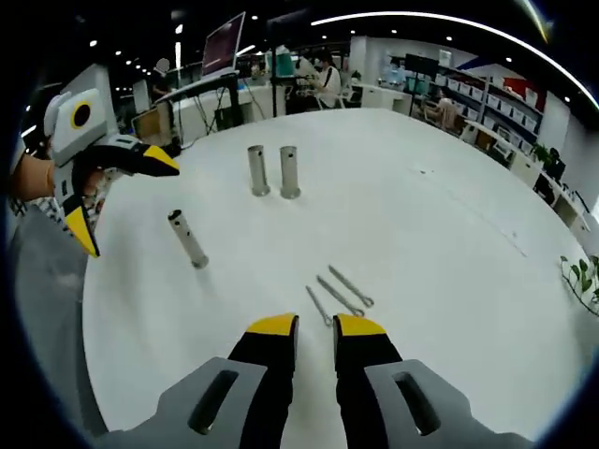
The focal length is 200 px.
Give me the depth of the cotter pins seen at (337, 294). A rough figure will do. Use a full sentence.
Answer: Relative to the camera, the cotter pins seen at (337, 294) sits at a depth of 16 cm.
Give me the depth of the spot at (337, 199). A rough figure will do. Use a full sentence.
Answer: Relative to the camera, the spot at (337, 199) sits at a depth of 25 cm.
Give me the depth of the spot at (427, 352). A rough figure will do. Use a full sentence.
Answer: Relative to the camera, the spot at (427, 352) sits at a depth of 11 cm.
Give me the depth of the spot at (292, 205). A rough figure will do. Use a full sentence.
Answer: Relative to the camera, the spot at (292, 205) sits at a depth of 24 cm.
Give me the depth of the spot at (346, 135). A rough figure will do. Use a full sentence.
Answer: Relative to the camera, the spot at (346, 135) sits at a depth of 44 cm.
